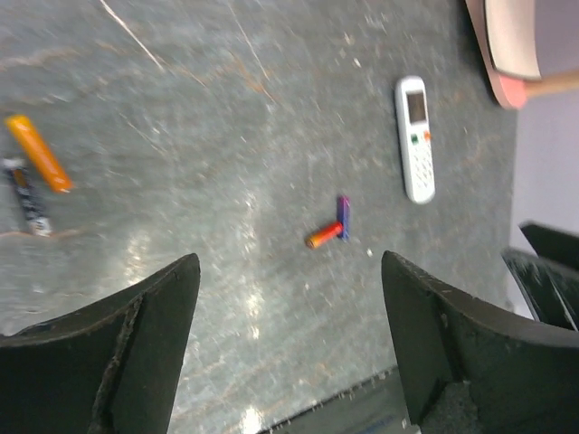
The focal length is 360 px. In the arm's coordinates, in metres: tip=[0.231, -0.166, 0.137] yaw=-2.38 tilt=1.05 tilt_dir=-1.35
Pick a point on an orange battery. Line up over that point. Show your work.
Orange battery: at (38, 165)
Going straight down, the gripper lands at: (168, 242)
Error right in the picture ≈ -0.074 m
Error up in the picture ≈ 0.048 m
Picture right, in the arm's axes = (cos(yaw), sin(yaw)) = (cos(-2.38), sin(-2.38)) = (-0.724, -0.690)
Picture up, in the arm's axes = (-sin(yaw), cos(yaw)) = (0.690, -0.724)
Move = error right × picture right + error up × picture up = -0.074 × (-0.724, -0.690) + 0.048 × (0.690, -0.724) = (0.087, 0.016) m
Goal = tip + move = (0.231, -0.166) + (0.087, 0.016) = (0.318, -0.150) m
Length of the move = √(0.087² + 0.016²) = 0.088 m
Lined up before moving (within 0.02 m)? 0.088 ≥ 0.02, so no
